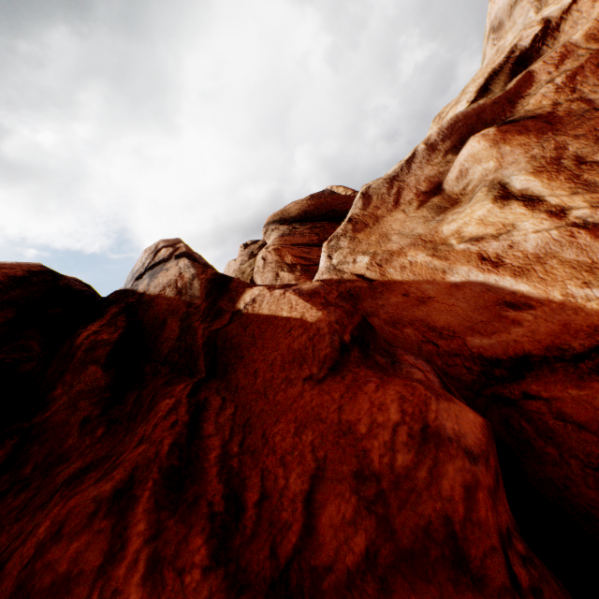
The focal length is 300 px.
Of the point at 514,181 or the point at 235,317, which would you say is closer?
the point at 235,317

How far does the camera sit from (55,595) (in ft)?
6.51

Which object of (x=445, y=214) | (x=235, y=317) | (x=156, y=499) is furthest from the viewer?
(x=445, y=214)

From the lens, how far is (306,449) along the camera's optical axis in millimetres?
2791

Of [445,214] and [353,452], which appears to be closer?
[353,452]

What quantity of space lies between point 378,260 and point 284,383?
460 cm

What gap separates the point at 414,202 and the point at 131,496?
792 centimetres

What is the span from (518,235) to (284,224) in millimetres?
11061

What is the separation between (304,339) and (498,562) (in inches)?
104

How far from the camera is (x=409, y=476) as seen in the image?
8.27ft

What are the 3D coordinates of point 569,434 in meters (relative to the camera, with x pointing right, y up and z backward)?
(3.60, -1.80, -3.99)

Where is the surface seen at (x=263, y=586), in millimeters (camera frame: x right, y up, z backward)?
(-244, -1946, -2031)

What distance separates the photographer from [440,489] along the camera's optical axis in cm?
249

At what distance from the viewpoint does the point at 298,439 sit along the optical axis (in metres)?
2.89

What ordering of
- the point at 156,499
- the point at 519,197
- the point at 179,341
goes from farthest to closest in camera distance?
the point at 519,197, the point at 179,341, the point at 156,499

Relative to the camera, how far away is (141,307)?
5.57 m

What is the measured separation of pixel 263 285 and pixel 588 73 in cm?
793

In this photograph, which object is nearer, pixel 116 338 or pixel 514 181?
pixel 116 338

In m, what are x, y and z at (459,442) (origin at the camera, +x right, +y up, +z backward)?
(1.45, -1.30, -2.72)

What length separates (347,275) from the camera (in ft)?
24.4

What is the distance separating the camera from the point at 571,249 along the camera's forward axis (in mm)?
5172

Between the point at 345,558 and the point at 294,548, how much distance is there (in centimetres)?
38

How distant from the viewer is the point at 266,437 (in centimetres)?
304
